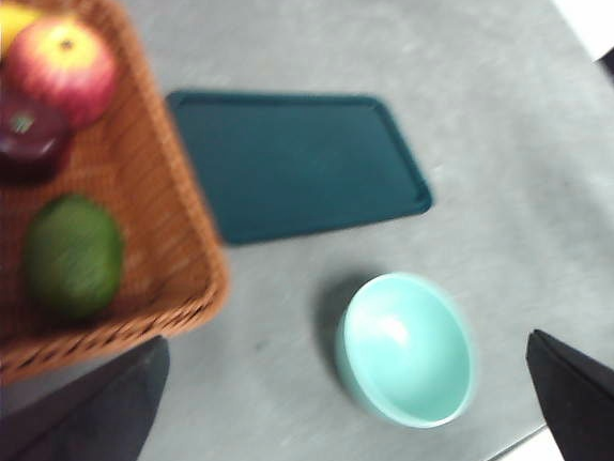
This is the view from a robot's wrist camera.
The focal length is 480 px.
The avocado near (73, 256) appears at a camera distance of 11.3 in.
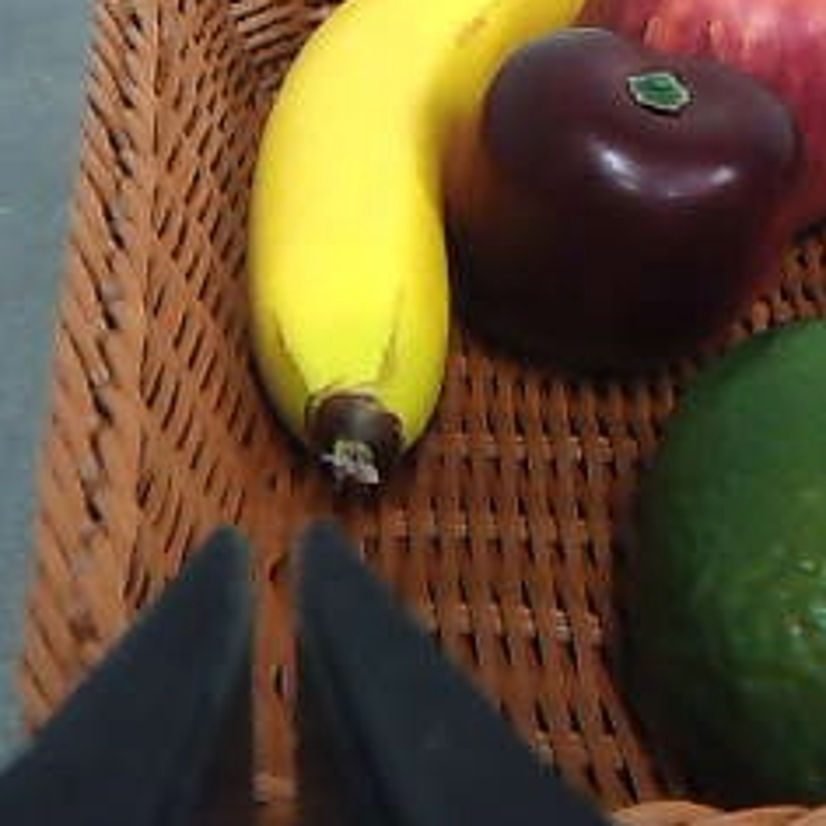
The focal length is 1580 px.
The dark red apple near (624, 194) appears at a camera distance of 10.7 in.
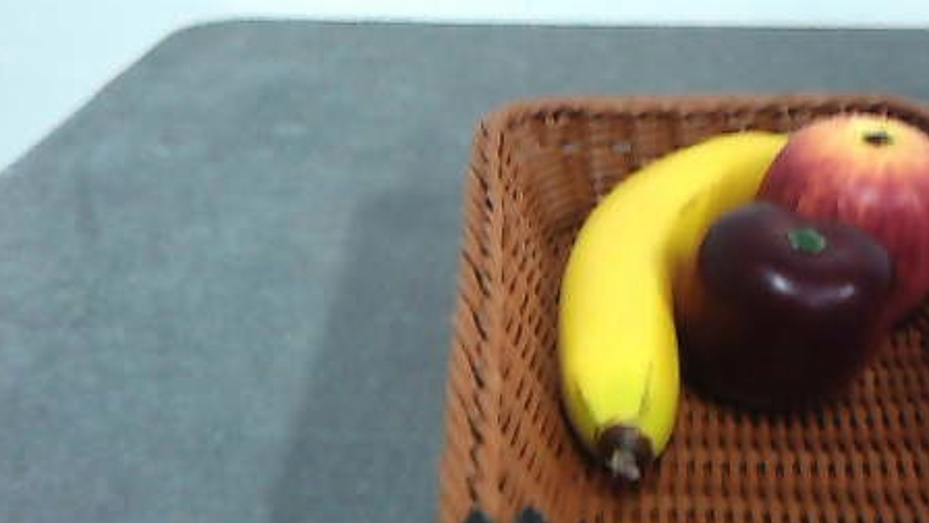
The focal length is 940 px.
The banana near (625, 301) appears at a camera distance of 11.3 in.
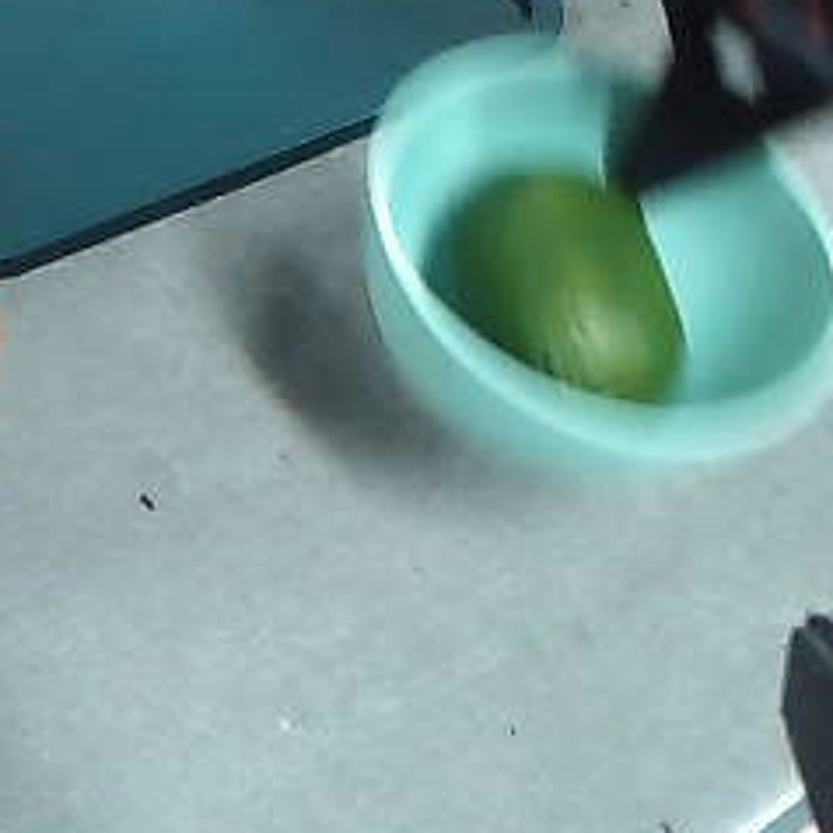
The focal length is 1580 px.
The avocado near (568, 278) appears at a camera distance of 16.1 in.
